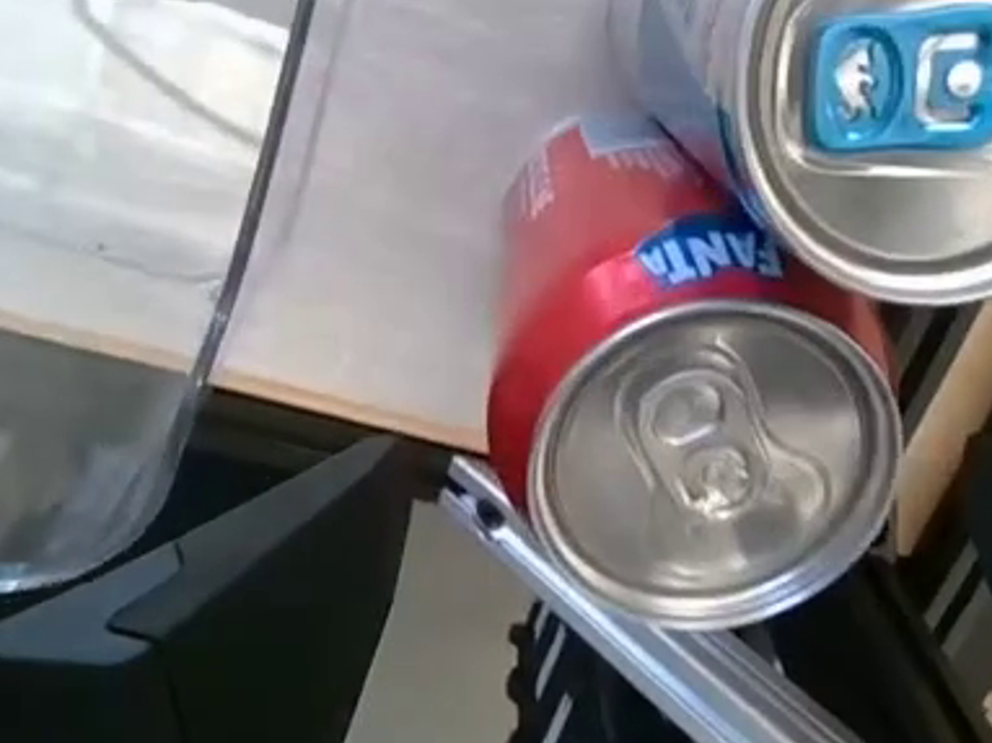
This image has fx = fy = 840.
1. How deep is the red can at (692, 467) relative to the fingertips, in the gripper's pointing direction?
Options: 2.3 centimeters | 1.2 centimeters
1.2 centimeters
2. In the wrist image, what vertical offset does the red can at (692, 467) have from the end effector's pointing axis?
0.7 centimeters down
